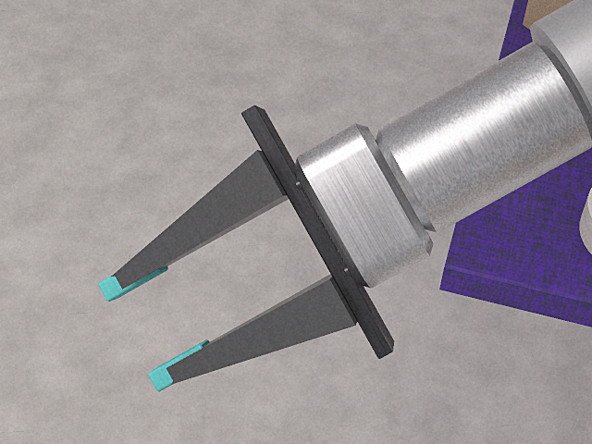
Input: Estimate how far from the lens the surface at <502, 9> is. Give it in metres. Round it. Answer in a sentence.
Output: In camera coordinates, the surface at <502, 9> has a depth of 2.1 m.
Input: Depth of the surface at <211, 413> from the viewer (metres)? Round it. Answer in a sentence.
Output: The z-distance from the camera to the surface at <211, 413> is 1.5 m.
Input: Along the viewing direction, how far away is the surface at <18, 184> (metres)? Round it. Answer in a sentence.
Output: The depth of the surface at <18, 184> is 1.8 m.
